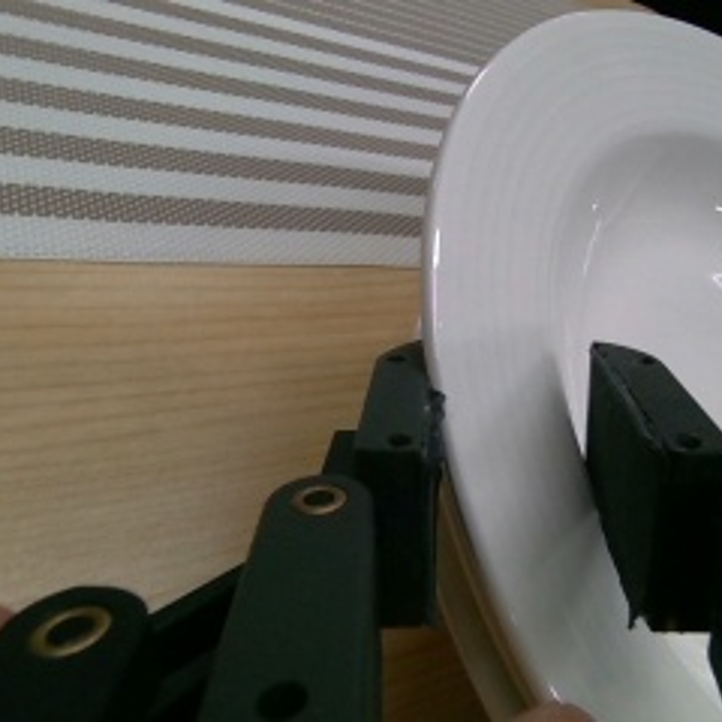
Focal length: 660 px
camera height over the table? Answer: 131 mm
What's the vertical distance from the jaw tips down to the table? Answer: 55 mm
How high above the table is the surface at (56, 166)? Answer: 0 mm
